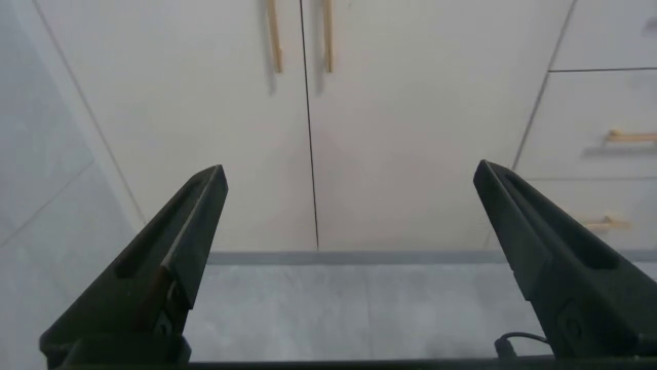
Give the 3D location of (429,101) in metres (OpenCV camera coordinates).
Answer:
(0.182, -0.159, 0.601)

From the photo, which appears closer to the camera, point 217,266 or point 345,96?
point 345,96

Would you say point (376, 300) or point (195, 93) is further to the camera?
point (376, 300)

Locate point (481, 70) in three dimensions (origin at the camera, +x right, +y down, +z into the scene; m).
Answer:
(0.261, -0.202, 0.565)

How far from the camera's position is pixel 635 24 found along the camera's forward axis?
20.68 inches

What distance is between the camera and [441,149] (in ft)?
2.18

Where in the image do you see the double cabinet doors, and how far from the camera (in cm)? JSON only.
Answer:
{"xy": [301, 35], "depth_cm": 53.0}

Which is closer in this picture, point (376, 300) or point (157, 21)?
point (157, 21)

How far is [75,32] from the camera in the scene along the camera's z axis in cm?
51.9

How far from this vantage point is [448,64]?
0.56 m

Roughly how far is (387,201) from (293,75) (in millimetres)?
345

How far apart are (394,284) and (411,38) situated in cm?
62.1

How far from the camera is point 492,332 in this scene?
797 mm

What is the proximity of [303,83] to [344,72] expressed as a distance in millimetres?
73

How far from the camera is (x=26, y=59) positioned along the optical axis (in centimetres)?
51.7

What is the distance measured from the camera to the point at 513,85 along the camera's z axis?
58.1cm

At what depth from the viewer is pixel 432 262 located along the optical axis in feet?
3.09

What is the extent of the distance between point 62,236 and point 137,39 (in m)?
0.37
